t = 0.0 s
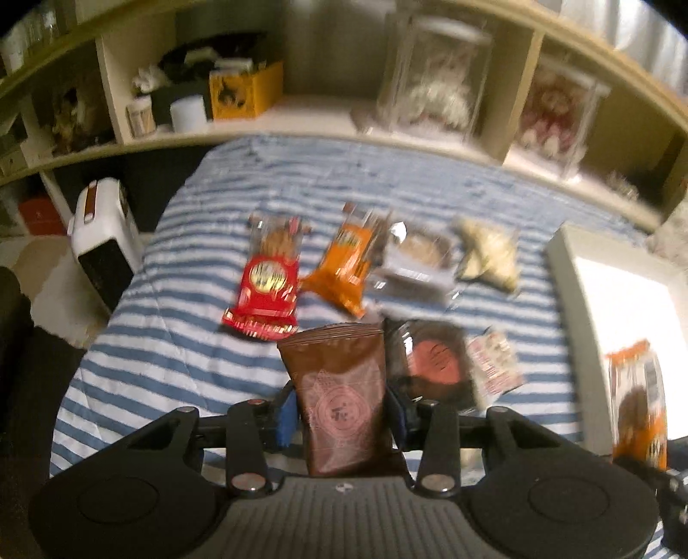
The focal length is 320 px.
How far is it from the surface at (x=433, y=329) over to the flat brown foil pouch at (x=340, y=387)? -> Close to 14.1 centimetres.
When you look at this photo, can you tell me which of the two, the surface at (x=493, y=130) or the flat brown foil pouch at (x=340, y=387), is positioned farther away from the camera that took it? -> The surface at (x=493, y=130), by depth.
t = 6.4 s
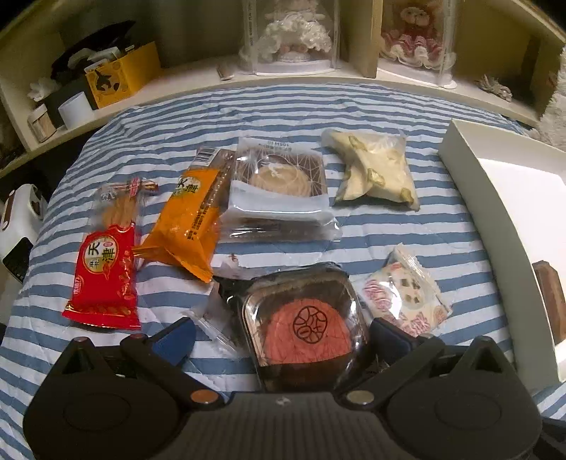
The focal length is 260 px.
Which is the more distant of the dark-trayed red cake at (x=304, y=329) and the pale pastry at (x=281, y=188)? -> That's the pale pastry.
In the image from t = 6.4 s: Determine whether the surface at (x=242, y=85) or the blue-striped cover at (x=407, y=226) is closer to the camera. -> The blue-striped cover at (x=407, y=226) is closest.
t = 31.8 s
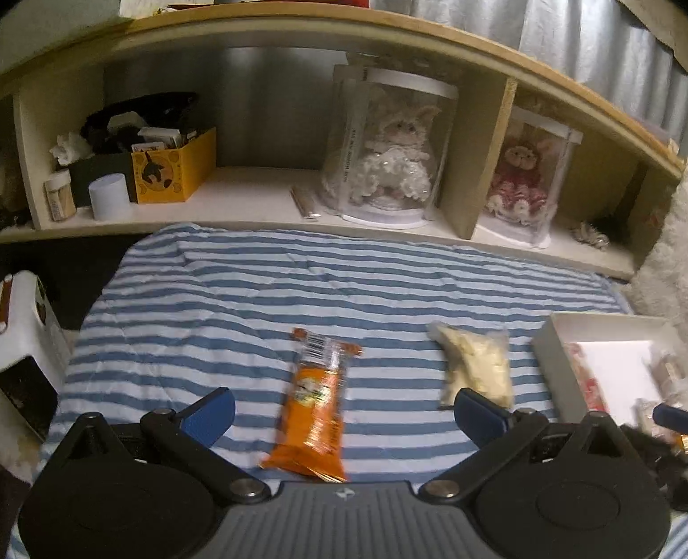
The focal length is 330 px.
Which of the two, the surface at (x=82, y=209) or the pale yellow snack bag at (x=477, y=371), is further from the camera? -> That would be the surface at (x=82, y=209).
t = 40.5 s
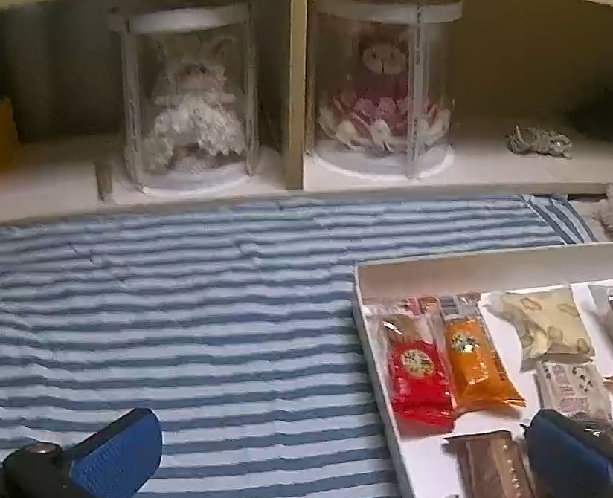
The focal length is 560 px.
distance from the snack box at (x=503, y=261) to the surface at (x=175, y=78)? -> My estimate is 41.7 centimetres.
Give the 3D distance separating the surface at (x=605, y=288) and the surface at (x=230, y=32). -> approx 49.0 centimetres
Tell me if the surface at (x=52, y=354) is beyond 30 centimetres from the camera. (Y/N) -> Y.
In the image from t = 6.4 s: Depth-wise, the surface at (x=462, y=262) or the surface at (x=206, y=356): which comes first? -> The surface at (x=206, y=356) is closer.
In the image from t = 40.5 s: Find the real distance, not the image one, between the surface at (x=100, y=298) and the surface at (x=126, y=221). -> ~13.1 centimetres
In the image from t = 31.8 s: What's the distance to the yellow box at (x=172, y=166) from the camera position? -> Roughly 43.8 centimetres.
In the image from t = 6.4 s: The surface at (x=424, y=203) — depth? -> About 22.0 centimetres.
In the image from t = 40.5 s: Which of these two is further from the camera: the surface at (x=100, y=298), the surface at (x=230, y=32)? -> That would be the surface at (x=230, y=32).
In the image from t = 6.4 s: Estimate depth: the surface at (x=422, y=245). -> Estimated at 19.8 centimetres.
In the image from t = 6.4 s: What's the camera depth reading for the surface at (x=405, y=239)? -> It's roughly 20.0 centimetres from the lens.
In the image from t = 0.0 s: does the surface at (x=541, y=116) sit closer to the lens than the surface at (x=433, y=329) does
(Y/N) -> N.
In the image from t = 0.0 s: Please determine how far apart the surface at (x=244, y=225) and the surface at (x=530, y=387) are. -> Best guess: 33.1 centimetres.
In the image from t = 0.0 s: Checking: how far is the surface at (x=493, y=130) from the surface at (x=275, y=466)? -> It's about 57.1 centimetres.
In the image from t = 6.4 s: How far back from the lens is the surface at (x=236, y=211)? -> It's about 17.3 centimetres away.
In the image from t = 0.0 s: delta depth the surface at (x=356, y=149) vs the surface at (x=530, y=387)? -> The surface at (x=356, y=149) sits 16.8 centimetres further back.
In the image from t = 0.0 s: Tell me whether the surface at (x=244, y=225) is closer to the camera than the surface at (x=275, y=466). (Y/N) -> N.
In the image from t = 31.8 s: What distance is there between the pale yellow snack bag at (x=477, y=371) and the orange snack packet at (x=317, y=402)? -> approx 14.6 centimetres
